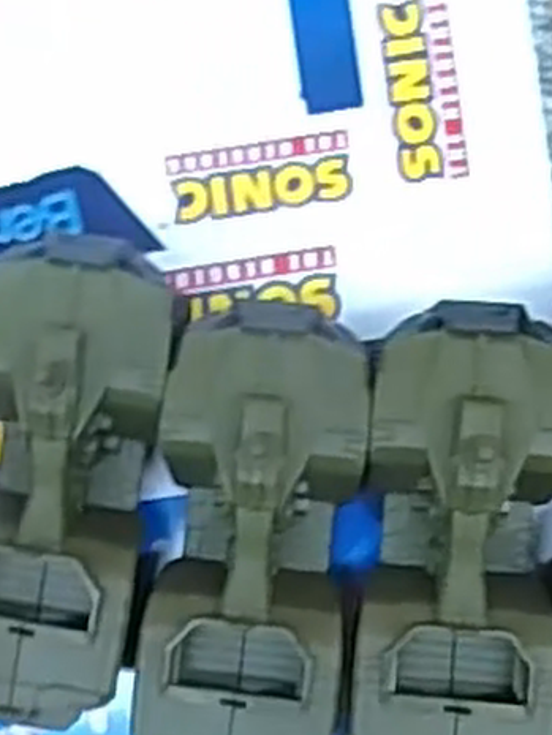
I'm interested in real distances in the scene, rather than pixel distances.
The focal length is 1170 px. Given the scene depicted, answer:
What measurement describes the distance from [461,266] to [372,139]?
6.6 cm

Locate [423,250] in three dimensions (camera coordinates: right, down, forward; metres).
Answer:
(0.063, -0.049, 0.518)

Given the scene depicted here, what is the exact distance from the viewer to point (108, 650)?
44.1cm

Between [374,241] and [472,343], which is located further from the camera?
[374,241]

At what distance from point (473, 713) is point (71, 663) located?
0.155 metres

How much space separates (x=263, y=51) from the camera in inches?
20.83

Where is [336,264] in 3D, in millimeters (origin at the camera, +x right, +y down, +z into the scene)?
(26, -43, 518)

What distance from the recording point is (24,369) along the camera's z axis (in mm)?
445

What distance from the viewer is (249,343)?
0.454 metres

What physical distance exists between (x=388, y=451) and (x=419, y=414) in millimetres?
18

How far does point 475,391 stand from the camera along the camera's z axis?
440 mm

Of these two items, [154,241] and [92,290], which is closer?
[92,290]

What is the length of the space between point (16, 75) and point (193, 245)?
109mm

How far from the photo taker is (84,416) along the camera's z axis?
45.2 cm

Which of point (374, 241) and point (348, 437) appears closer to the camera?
point (348, 437)

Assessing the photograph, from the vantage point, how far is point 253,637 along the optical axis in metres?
0.464

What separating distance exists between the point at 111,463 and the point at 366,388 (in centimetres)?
11.5

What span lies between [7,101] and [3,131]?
0.013m

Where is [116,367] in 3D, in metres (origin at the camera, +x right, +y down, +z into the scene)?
(-0.061, 0.001, 0.455)

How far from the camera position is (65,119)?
53.2 cm

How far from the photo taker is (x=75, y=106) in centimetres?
53.3
